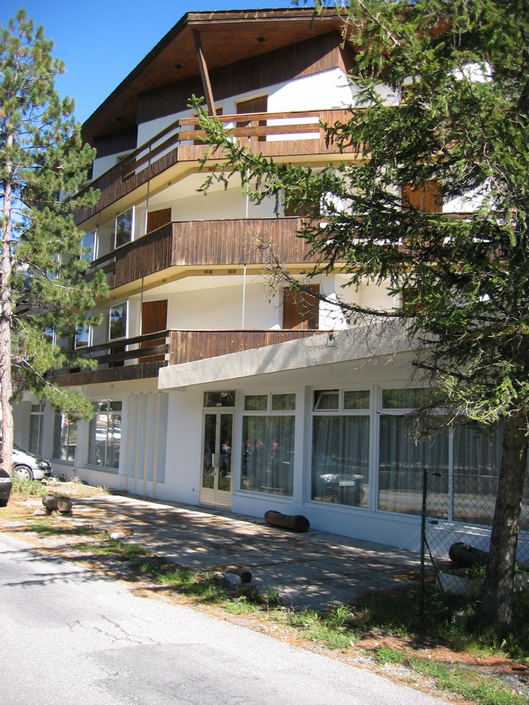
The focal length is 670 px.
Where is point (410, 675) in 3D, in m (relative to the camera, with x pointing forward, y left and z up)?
(5.92, -1.29, -2.85)

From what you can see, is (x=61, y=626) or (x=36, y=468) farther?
(x=36, y=468)

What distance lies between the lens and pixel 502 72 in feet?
22.7

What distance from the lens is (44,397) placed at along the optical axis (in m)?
19.4

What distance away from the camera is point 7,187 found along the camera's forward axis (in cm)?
1880

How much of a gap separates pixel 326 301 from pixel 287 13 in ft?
46.6

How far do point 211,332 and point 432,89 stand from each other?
11692mm

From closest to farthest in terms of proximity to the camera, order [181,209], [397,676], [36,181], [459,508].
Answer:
[397,676] → [459,508] → [36,181] → [181,209]

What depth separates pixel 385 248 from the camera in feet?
24.8

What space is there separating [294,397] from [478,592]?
7459 mm

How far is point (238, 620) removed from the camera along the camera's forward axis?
7.50 metres

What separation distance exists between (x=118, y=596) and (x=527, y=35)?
25.1ft

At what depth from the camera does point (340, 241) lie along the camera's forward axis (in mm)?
7629

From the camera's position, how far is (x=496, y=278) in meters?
6.27

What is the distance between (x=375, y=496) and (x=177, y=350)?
763 cm

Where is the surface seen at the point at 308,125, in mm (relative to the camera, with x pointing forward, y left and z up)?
(18797, -1236, 6360)

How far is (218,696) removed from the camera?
5.13m

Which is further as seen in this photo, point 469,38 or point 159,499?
point 159,499

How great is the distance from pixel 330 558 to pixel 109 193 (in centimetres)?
1738

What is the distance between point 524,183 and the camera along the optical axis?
630cm

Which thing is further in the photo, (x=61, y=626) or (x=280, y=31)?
(x=280, y=31)

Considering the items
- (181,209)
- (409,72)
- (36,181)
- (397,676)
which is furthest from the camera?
(181,209)

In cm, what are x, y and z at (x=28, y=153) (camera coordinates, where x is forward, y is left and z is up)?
(1878, 660, 557)
